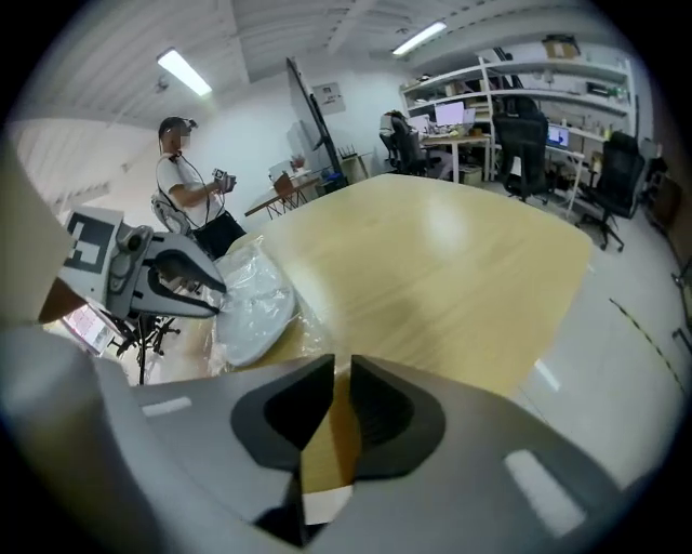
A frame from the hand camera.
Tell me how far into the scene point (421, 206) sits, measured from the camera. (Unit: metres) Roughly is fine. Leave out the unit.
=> 0.3
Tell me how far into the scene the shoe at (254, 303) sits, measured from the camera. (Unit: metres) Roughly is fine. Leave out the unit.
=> 0.2
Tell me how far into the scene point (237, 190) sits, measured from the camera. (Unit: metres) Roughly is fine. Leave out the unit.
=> 2.5
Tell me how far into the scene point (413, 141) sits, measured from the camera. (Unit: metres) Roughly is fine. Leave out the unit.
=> 1.7
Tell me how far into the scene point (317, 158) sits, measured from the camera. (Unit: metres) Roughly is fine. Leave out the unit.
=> 2.0
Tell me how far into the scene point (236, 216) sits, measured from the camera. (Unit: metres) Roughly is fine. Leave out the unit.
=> 2.7
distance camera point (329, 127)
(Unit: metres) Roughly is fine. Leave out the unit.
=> 2.3
